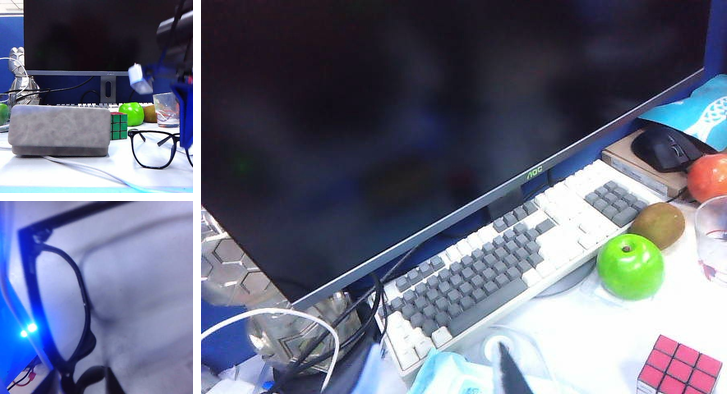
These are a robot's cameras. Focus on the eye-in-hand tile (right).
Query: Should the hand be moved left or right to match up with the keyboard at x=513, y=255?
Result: Right.
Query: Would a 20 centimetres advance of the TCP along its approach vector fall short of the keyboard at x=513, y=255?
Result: Yes.
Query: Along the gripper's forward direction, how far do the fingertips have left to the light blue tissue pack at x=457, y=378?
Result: ~20.3 centimetres.
